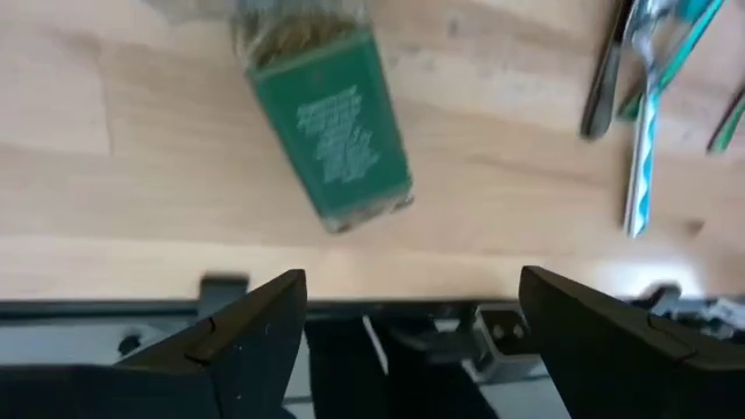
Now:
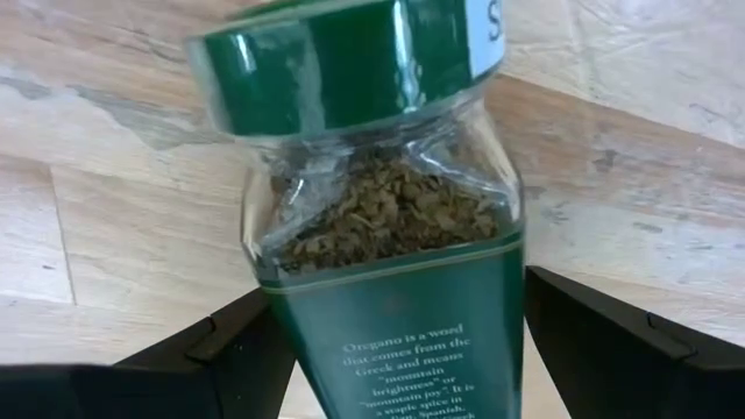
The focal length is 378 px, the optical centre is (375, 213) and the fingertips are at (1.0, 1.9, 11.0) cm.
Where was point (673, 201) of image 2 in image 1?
[494, 54]
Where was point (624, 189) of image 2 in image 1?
[466, 46]
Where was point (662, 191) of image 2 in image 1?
[489, 47]
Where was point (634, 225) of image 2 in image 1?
[474, 72]
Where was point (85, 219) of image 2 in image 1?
[121, 82]
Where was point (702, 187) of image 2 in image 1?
[510, 44]
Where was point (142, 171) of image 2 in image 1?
[164, 42]
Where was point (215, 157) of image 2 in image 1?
[212, 30]
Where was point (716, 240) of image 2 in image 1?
[523, 82]
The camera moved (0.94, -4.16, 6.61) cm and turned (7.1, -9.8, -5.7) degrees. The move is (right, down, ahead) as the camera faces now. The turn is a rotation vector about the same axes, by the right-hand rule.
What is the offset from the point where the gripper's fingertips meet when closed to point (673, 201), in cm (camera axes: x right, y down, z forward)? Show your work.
In image 1: (494, 54)
Lens distortion: small
With the camera's turn undone = (494, 54) rotated by (-7.1, 9.8, 5.7) degrees = (577, 113)
Shift in x = 577 − 673 = -96 px
Pixels from centre = 577 − 375 = 202 px
Depth = (focal length × move right − pixels from centre × move ahead) / shift = (378 × 0.94 − 202 × 6.61) / (-96) = (355.32 − 1335.22) / (-96) = -979.9 / (-96) = 10.2 cm
Right of the camera = (x − centre x) × depth / focal length = (673 − 375) × 10.2 / 378 = 8.0 cm
Down from the camera = (y − centre y) × depth / focal length = (201 − 213) × 10.2 / 378 = -0.3 cm
From the fingertips = (right, down, depth) − fingertips = (8.0, -0.3, 10.2) − (1.0, 1.9, 11.0) = (7.0, -2.2, -0.8) cm
If I closed now, would that point be between the fingertips? no
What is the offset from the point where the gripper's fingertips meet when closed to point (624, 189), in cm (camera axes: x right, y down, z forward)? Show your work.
In image 1: (466, 46)
Lens distortion: small
With the camera's turn undone = (466, 46) rotated by (-7.1, 9.8, 5.7) degrees = (547, 104)
Shift in y = 104 − 189 = -85 px
Pixels from centre = 104 − 213 = -109 px
Depth = (focal length × move down − pixels from centre × move ahead) / shift = (378 × (-4.16) − (-109) × 6.61) / (-85) = (-1572.48 − (-720.49)) / (-85) = -851.99 / (-85) = 10.0 cm
Right of the camera = (x − centre x) × depth / focal length = (624 − 375) × 10.0 / 378 = 6.6 cm
Down from the camera = (y − centre y) × depth / focal length = (189 − 213) × 10.0 / 378 = -0.6 cm
From the fingertips = (right, down, depth) − fingertips = (6.6, -0.6, 10.0) − (1.0, 1.9, 11.0) = (5.6, -2.5, -1.0) cm
If I closed now, would that point be between the fingertips? no
